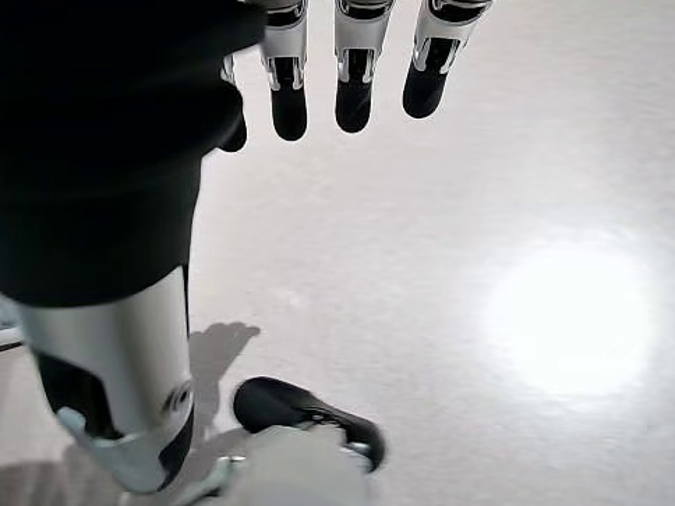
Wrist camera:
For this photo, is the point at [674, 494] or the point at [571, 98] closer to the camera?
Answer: point at [674, 494]
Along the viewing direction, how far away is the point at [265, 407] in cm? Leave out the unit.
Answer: 53.4
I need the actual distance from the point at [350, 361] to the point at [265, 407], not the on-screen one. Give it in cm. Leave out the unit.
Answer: 11.9
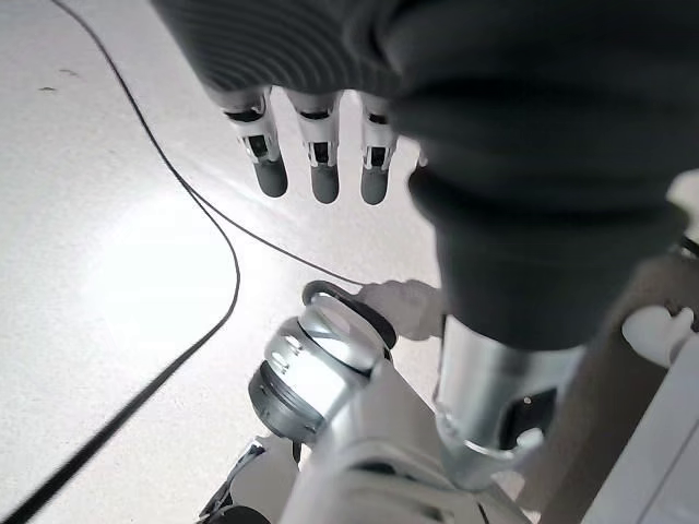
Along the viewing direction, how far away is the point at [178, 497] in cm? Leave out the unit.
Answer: 61.2
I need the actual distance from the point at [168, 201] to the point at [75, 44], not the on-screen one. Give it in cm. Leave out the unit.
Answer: 32.9
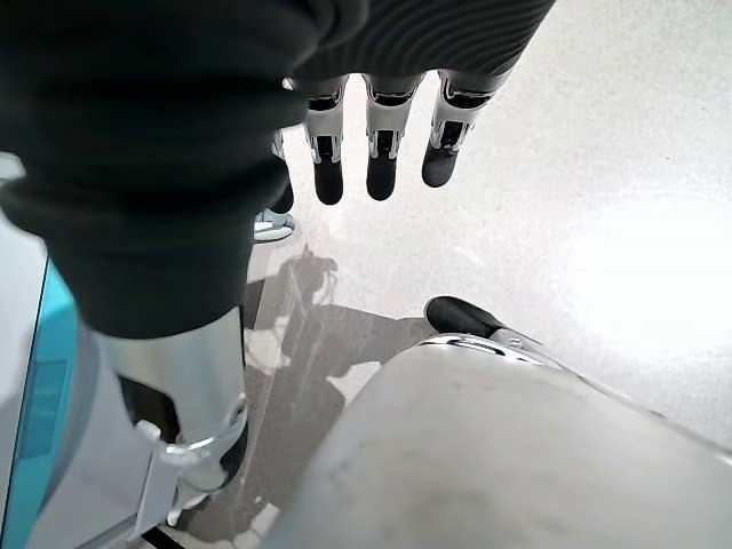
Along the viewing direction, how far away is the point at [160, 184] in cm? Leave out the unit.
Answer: 4.5
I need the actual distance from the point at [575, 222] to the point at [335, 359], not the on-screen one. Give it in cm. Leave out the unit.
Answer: 47.8
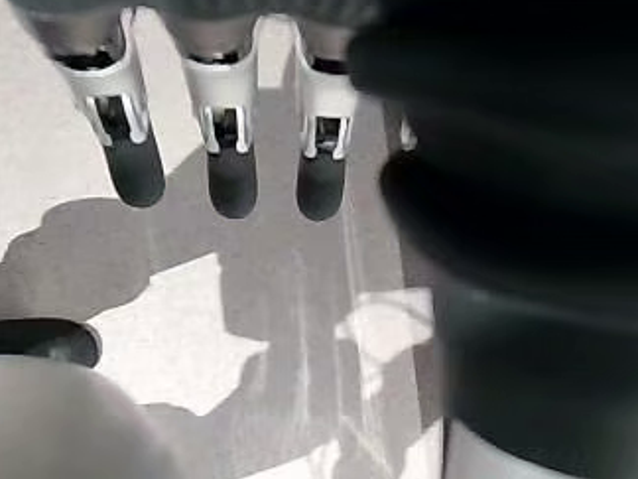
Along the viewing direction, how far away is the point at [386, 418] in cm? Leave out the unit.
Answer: 72.9
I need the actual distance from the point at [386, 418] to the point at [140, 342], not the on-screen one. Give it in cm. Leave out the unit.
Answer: 31.8
